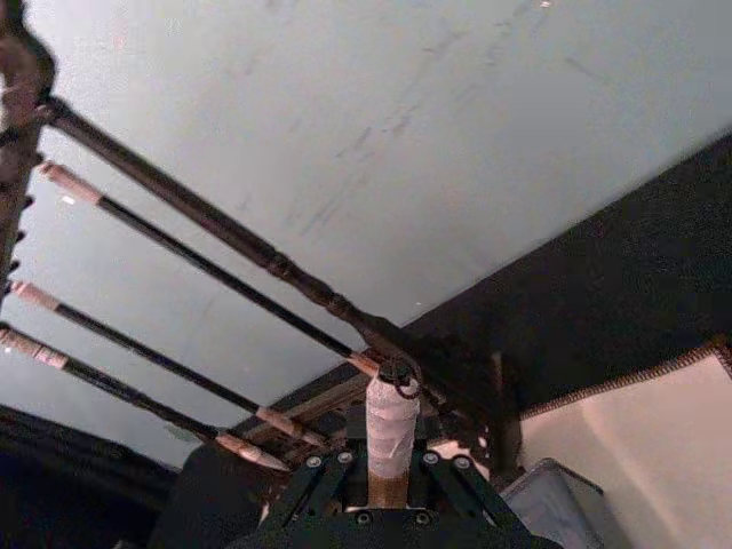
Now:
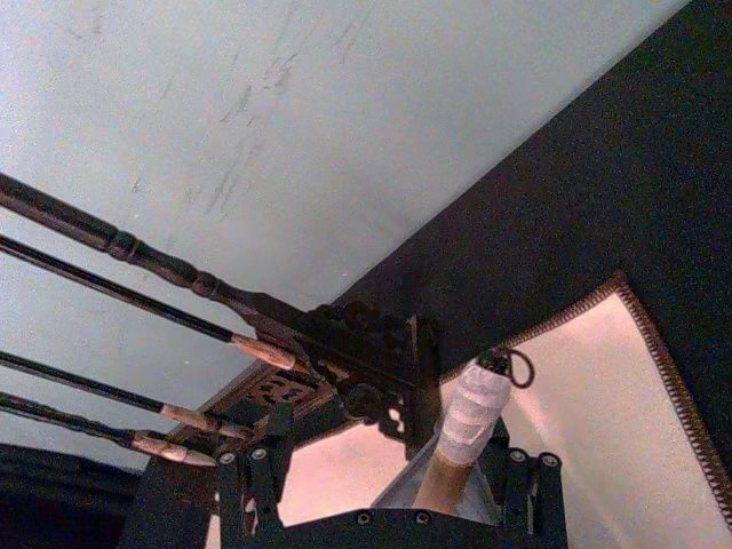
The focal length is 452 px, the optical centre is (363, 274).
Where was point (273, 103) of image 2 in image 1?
[387, 145]
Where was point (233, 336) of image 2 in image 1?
[352, 353]
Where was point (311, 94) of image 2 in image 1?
[423, 140]
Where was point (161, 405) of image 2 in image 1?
[257, 407]
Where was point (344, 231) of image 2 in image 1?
[427, 264]
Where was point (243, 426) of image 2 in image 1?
[321, 435]
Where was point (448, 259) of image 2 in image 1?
[531, 302]
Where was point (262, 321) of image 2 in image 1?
[379, 343]
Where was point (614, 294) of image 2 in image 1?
[713, 356]
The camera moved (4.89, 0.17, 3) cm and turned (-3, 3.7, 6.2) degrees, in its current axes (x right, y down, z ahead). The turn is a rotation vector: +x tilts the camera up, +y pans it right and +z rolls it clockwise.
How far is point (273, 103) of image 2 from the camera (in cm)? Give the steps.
In image 1: (387, 145)
Lens distortion: small
Without the rotation = (387, 145) rotated by (3, -3.7, -6.2) degrees = (342, 119)
Disparity in x = 342 - 273 = 69 px
Pixels from centre = 342 - 363 = -21 px
Depth = (focal length * move right - pixels from centre * move ahead) / disparity = (452 * 4.89 - (-21) * 3) / 69 = (2210.28 - (-63)) / 69 = 2273.28 / 69 = 32.9 cm
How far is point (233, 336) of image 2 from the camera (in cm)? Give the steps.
In image 1: (352, 353)
Lens distortion: small
Without the rotation = (352, 353) rotated by (3, -3.7, -6.2) degrees = (330, 331)
Disparity in x = 330 - 233 = 97 px
Pixels from centre = 330 - 363 = -33 px
Depth = (focal length * move right - pixels from centre * move ahead) / disparity = (452 * 4.89 - (-33) * 3) / 97 = (2210.28 - (-99)) / 97 = 2309.28 / 97 = 23.8 cm
